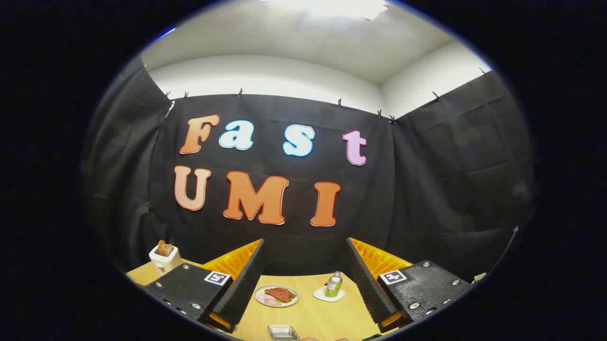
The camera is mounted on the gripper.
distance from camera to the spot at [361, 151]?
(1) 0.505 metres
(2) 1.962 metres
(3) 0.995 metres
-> 3
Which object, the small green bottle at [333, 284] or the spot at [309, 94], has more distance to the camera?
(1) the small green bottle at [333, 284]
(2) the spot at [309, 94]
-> 2
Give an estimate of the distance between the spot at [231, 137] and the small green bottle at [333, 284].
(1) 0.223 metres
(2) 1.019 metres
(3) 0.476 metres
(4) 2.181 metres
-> 2
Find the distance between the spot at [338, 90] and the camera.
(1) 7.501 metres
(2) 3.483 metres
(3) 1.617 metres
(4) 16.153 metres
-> 3
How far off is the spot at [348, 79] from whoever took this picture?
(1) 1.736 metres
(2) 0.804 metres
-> 1
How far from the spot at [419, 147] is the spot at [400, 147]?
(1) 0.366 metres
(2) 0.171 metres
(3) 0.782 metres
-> 2
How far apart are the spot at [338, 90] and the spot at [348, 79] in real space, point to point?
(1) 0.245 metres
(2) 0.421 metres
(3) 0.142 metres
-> 2
